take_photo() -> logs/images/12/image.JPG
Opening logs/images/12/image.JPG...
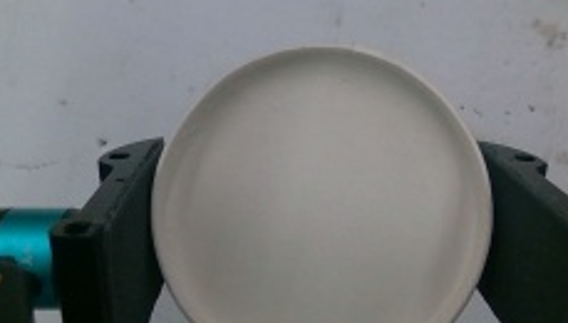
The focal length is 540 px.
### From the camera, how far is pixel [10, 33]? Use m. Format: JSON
{"estimate_m": 0.308}

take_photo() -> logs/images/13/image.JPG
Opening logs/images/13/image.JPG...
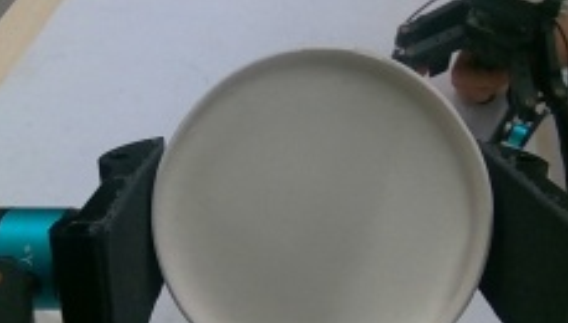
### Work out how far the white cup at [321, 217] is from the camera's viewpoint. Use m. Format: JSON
{"estimate_m": 0.091}

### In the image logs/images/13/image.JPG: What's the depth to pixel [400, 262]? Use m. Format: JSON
{"estimate_m": 0.090}

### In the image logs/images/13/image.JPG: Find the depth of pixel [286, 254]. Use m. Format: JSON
{"estimate_m": 0.090}

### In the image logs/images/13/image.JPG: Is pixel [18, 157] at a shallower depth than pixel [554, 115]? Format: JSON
{"estimate": false}

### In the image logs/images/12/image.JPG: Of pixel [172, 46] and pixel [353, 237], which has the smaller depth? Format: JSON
{"estimate": "pixel [353, 237]"}

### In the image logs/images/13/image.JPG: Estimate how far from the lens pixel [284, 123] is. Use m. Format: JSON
{"estimate_m": 0.092}

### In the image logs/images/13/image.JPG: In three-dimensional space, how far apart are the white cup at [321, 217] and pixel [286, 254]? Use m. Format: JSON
{"estimate_m": 0.009}

